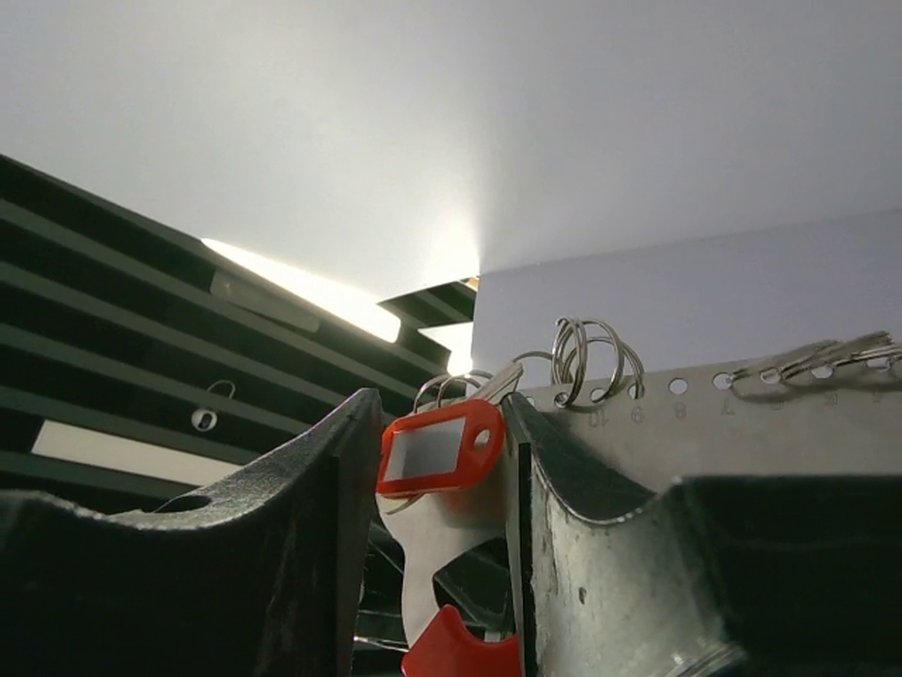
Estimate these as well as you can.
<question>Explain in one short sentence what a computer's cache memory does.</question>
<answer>Cache memory keeps frequently used data close to the processor so it can be reached quickly.</answer>
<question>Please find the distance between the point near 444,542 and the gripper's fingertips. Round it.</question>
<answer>roughly 0.06m</answer>
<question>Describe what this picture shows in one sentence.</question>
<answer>A dark gripper's two jaws are around a red-orange tag with a pale window, next to a numbered metal plate with wire rings, under a dark slatted ceiling with bright lights.</answer>
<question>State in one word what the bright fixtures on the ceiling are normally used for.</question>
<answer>Lighting</answer>
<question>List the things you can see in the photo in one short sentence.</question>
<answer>There are dark gripper jaws, a red-orange tag, metal rings, a plate with holes and numbers, a pale panel, and ceiling lights.</answer>
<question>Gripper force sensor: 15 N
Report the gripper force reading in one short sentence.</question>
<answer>The gripper force sensor reads 15 N.</answer>
